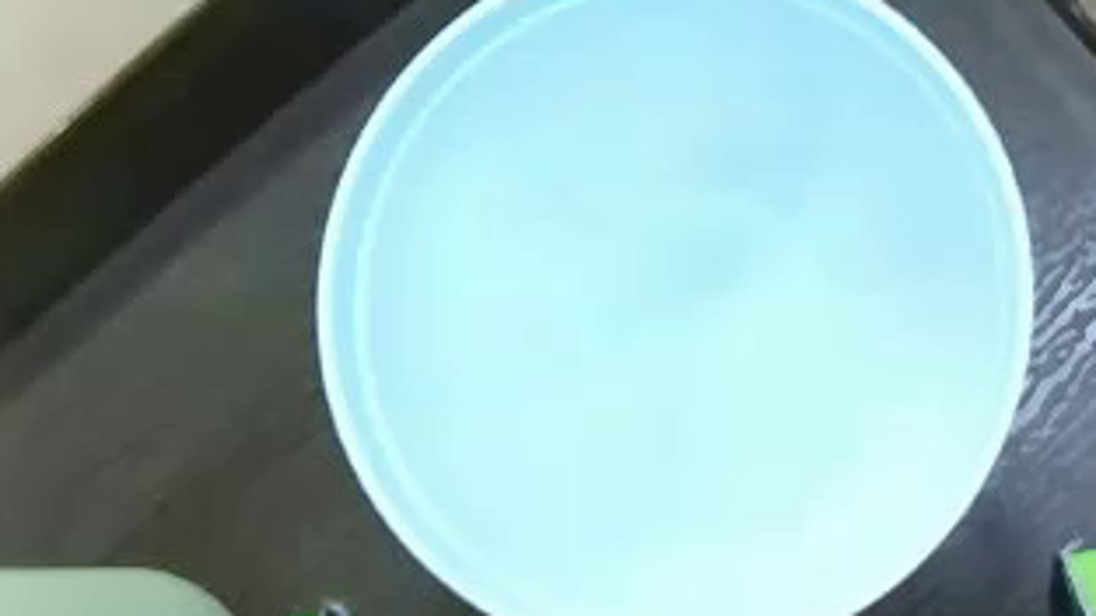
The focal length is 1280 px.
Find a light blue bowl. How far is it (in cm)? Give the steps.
Pixel: (681, 267)
Endpoints: (320, 302), (1031, 302)
Size in pixels = 1031 - 320 = 711 px
Actual size ≈ 11.0 cm
Depth = focal length · actual size / size in pixels = 1280 · 11.0 / 711 = 19.8 cm
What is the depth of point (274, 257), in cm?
26.0
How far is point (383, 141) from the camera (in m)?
0.201
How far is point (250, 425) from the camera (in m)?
0.254
